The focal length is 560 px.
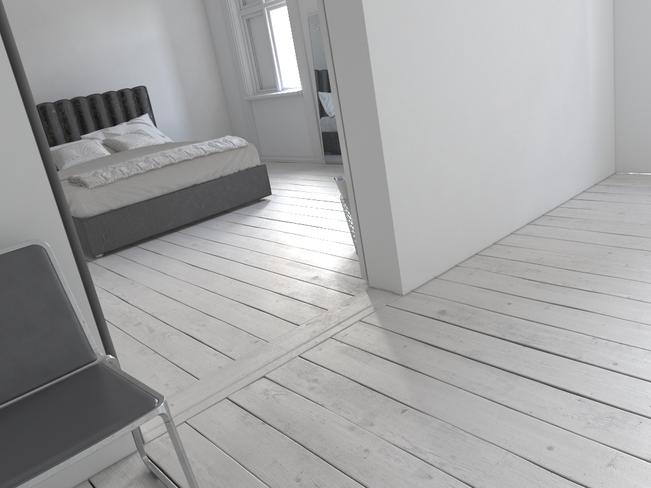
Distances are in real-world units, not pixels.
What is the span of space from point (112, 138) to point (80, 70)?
1277 mm

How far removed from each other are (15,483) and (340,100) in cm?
195

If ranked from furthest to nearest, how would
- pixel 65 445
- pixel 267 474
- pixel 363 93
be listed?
pixel 363 93 > pixel 267 474 > pixel 65 445

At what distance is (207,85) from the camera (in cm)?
729

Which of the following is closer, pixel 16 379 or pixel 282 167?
pixel 16 379

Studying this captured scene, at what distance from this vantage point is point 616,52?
3.74 meters

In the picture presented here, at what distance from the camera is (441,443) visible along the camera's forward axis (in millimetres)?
1648

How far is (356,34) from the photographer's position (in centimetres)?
234

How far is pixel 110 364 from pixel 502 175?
7.55ft

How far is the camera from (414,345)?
2207 millimetres

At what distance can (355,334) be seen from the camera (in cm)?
238

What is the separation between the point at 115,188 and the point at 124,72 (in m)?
3.00

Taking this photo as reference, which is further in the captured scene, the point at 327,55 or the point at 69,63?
the point at 69,63

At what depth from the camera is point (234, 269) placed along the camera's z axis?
11.3 feet

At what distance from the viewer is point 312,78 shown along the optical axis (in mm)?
6064

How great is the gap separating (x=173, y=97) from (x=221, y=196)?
286 centimetres

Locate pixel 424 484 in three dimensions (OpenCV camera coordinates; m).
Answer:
(0.26, 0.65, 1.50)

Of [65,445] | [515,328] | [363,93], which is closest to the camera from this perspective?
[65,445]

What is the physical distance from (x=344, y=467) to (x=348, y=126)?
1.50 meters

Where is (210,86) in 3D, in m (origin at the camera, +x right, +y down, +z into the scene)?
(-1.50, -2.02, 7.32)

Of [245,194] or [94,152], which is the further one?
[94,152]

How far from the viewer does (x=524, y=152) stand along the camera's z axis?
3192 millimetres

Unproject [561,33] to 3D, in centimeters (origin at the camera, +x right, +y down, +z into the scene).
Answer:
(138, -122, 329)
